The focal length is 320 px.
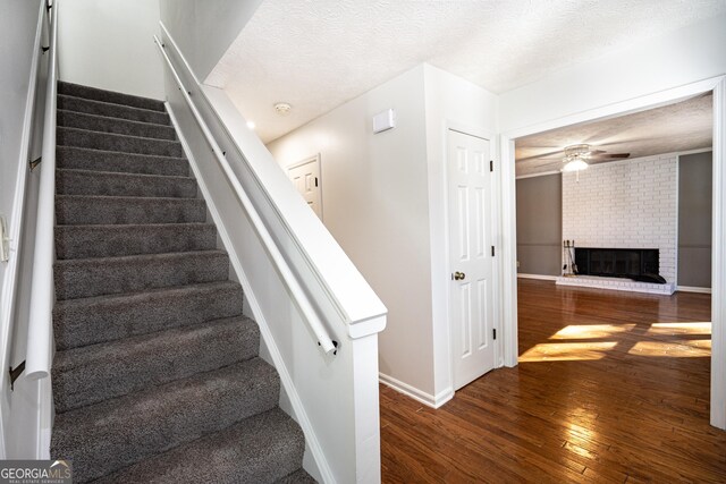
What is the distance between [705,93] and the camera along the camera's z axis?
73.2 inches

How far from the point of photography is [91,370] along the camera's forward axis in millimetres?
1292

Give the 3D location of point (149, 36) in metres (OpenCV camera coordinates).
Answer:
(-2.52, -2.42, 3.75)

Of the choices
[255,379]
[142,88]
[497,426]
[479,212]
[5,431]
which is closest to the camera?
[5,431]

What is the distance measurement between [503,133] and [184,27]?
9.48ft

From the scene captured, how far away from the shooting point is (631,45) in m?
2.06

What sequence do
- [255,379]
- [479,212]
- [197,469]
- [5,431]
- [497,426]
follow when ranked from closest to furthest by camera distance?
[5,431]
[197,469]
[255,379]
[497,426]
[479,212]

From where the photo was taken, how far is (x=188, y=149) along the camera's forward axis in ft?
8.80

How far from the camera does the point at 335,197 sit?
3.01 m

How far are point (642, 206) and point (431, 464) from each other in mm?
6517

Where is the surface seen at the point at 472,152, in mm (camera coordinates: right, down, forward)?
(891, -730, 2592)

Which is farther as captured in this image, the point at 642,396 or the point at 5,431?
the point at 642,396

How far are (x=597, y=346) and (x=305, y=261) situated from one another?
3.44 meters

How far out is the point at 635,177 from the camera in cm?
586

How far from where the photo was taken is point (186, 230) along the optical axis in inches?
83.2

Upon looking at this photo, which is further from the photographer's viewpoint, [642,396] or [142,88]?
[142,88]

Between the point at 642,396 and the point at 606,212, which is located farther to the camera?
the point at 606,212

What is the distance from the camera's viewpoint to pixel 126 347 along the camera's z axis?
1421 millimetres

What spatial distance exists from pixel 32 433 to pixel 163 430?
382 mm

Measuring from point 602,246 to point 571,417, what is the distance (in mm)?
5480

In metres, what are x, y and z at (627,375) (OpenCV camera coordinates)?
(2.19, 1.11, 2.63)

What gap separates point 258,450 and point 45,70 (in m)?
2.63

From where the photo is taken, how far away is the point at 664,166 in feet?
18.3
